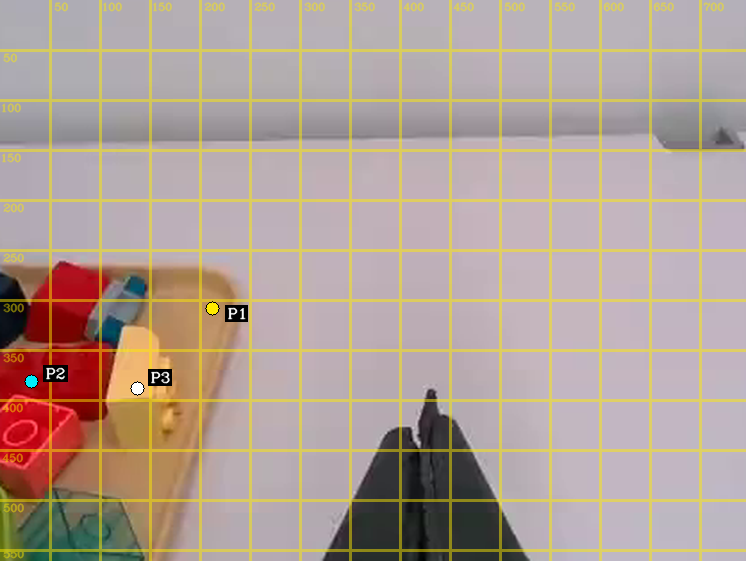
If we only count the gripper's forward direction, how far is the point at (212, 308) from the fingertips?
The axial distance from the jaws to the point at (212, 308) is 256 millimetres.

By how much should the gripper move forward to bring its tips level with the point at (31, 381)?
To be level with the point at (31, 381), the gripper must still advance 179 millimetres.

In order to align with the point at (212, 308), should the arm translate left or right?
To reach the point at (212, 308), the hand has to go left.

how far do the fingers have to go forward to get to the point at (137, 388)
In the pointing direction, the distance still to close between the jaws and the point at (137, 388) is 164 millimetres.

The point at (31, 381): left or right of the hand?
The point at (31, 381) lies to the gripper's left.

